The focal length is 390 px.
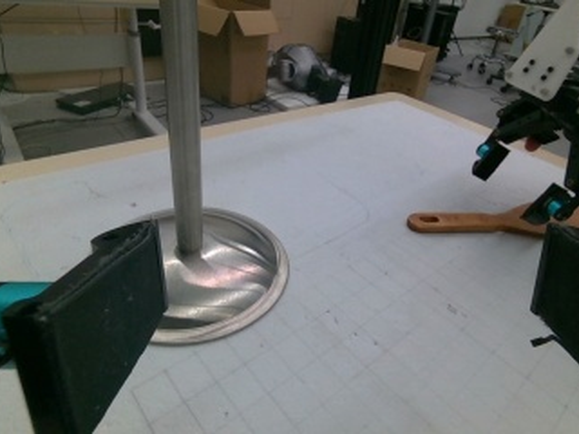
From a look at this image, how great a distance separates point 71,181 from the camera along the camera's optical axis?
0.380 metres

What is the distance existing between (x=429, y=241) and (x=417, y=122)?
32.9cm

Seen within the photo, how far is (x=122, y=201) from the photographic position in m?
0.362

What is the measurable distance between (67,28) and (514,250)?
2200 mm

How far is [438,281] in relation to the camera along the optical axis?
315mm

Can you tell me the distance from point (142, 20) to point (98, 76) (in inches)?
16.75

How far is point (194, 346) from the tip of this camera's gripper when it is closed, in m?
0.166

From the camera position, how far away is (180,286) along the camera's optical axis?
276 mm

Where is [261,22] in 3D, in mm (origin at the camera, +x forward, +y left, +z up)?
(2006, 141, 998)

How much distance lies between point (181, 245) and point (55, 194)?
6.21 inches

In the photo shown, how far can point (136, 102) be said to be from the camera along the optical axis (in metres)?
1.978

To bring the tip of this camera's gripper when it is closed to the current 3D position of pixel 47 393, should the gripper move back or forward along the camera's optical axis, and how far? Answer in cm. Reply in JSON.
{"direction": "back", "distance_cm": 5.6}

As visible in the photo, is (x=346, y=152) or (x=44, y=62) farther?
(x=44, y=62)

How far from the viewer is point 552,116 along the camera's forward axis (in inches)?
12.54

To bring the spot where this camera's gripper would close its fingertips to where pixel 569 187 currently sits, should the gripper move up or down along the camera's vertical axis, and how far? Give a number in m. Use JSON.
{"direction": "up", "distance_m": 0.032}

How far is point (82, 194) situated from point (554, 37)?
0.411 meters

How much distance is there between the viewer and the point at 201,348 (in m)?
0.242

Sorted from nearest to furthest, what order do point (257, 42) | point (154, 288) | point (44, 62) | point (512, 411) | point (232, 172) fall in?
point (154, 288), point (512, 411), point (232, 172), point (44, 62), point (257, 42)

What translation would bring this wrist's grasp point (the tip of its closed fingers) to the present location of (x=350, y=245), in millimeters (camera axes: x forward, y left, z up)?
(230, -37, -18)

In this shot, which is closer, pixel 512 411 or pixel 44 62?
pixel 512 411

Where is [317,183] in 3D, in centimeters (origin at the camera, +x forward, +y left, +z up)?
(42.7, -3.1, 3.7)

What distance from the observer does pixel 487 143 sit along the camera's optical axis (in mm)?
393

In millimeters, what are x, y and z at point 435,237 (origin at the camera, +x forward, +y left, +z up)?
(364, -138, -20)

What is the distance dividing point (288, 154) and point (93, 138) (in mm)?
1613

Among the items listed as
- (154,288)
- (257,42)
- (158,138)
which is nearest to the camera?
(154,288)

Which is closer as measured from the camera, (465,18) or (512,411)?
(512,411)

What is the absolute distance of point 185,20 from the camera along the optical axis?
0.202m
